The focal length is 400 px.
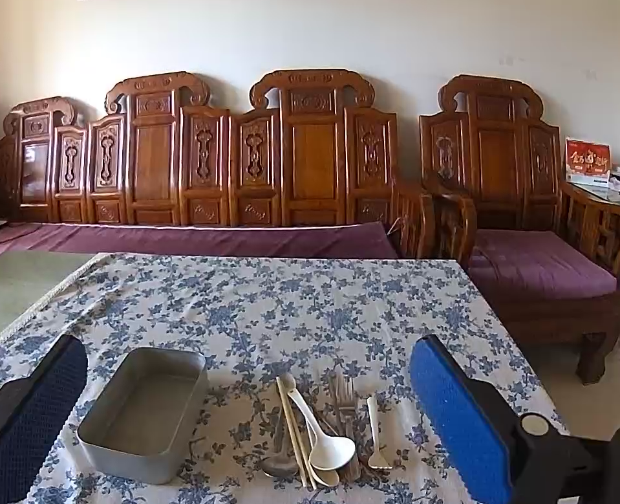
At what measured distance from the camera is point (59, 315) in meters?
0.70

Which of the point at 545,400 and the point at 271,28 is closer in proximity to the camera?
the point at 545,400

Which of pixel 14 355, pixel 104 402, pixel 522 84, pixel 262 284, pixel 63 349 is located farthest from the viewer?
pixel 522 84

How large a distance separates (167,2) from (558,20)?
6.120ft

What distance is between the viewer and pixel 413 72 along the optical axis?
5.098 ft

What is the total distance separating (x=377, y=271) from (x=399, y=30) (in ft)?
3.75

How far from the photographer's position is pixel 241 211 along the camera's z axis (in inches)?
64.94

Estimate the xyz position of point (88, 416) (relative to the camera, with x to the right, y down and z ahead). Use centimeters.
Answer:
(-26.4, 20.9, 40.7)

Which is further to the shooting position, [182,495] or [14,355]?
[14,355]

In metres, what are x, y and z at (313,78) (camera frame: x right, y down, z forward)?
(0.030, -0.715, 1.547)

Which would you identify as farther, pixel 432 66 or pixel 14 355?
pixel 432 66

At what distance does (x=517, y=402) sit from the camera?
1.682ft

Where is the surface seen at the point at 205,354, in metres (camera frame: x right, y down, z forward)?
(-0.170, 0.173, 0.634)

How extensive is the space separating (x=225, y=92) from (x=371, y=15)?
732mm

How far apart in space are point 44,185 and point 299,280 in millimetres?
1569

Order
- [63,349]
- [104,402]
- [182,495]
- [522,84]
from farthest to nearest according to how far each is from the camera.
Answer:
[522,84]
[104,402]
[182,495]
[63,349]

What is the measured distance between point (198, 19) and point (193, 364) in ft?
5.11

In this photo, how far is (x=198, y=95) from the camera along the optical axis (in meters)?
1.59

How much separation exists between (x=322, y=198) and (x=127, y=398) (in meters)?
1.24

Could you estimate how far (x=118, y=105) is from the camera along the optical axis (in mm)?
1607

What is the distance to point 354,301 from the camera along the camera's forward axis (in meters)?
0.82

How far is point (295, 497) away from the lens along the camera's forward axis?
385mm

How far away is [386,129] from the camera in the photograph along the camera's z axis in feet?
5.18
